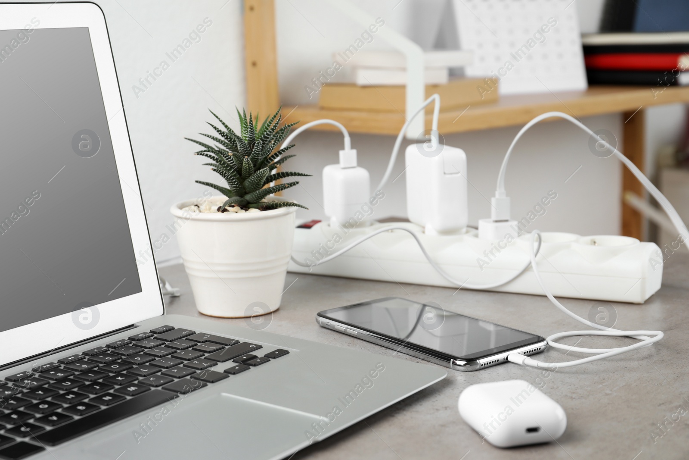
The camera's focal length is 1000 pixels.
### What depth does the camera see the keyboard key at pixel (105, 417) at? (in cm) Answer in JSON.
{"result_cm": 50.3}

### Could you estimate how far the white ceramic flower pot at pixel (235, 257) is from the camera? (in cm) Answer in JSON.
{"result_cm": 66.9}

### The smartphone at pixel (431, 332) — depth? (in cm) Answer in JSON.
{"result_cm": 62.3}

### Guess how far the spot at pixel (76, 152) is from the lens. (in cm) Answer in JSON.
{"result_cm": 61.5}

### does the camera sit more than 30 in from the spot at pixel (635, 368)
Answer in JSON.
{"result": false}

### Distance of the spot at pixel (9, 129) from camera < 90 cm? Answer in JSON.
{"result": true}

